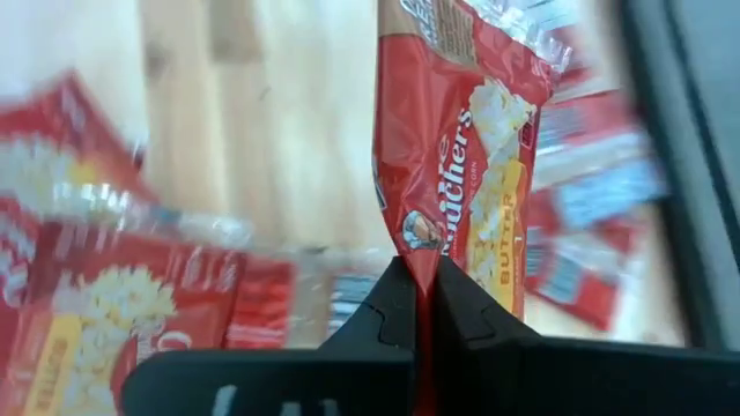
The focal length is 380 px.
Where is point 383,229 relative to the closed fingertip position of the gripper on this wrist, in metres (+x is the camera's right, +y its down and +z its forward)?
(-0.003, -0.005, 0.147)

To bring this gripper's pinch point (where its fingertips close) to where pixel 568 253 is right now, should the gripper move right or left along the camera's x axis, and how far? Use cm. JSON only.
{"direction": "right", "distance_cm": 13.7}

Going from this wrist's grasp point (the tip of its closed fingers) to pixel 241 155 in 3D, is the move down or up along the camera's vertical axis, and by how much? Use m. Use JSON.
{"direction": "up", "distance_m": 0.054}

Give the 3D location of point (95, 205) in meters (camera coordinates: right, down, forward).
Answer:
(-0.165, -0.003, 0.220)

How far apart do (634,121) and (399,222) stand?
1.040 ft

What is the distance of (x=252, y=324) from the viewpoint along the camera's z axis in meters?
0.225

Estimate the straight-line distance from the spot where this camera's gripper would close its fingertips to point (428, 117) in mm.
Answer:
44

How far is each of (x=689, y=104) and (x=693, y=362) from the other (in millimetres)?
384

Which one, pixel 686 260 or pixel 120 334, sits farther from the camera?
pixel 686 260

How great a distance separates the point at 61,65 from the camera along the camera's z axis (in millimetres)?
232

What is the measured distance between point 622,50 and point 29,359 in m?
0.479

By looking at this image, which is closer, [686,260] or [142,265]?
[142,265]

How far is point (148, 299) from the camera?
8.47 inches

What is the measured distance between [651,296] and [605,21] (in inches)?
9.43

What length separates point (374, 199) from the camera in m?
0.258

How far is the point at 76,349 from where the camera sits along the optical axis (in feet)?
0.670

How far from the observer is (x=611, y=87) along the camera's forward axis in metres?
0.317

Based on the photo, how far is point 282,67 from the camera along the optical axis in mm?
261

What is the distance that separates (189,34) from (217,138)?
0.252ft

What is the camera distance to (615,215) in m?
0.293

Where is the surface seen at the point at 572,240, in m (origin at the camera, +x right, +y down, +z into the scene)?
(0.152, 0.024, 0.283)

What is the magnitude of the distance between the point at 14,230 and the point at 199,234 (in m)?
0.097

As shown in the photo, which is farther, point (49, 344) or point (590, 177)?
point (590, 177)

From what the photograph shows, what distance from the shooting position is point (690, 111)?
31.4 cm

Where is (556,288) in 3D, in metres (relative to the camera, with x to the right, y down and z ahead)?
(0.136, 0.058, 0.275)
